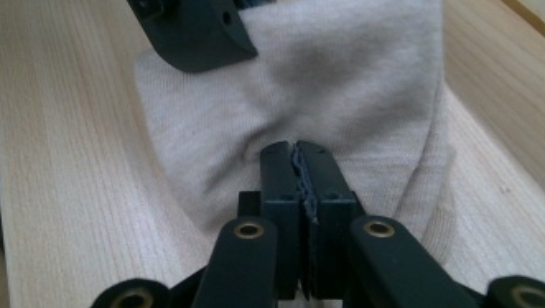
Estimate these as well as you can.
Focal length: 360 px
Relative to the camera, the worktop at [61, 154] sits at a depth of 5.3 inches.
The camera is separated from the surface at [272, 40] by 3.0 inches.
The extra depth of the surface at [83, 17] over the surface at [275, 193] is 3.8 inches.
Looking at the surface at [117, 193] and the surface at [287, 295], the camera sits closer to the surface at [287, 295].
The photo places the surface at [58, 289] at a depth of 4.5 inches.
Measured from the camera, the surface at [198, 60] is 3.1 inches away.
